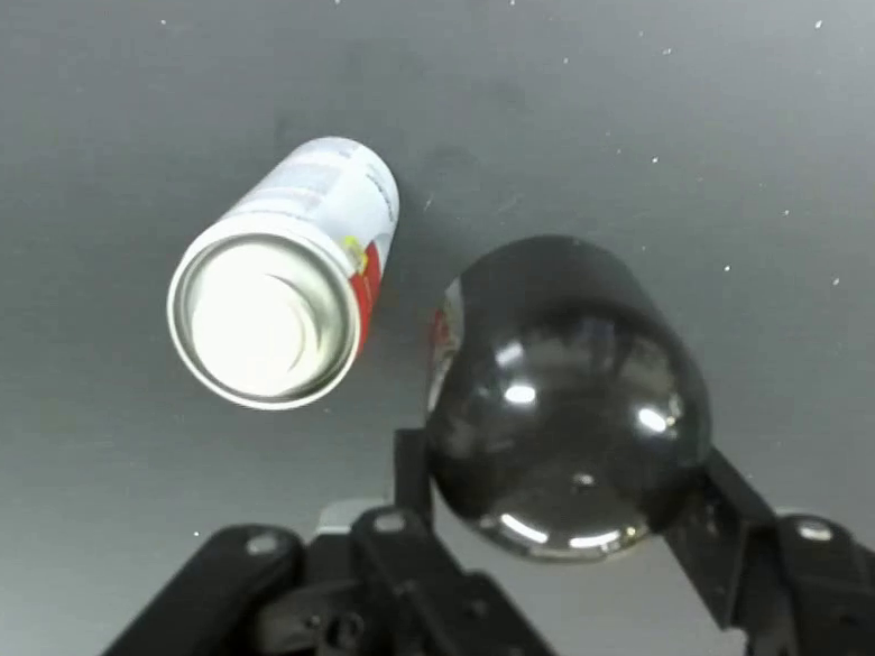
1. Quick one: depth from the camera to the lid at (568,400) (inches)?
It's about 5.4 inches away.
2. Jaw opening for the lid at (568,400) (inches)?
About 1.9 inches.
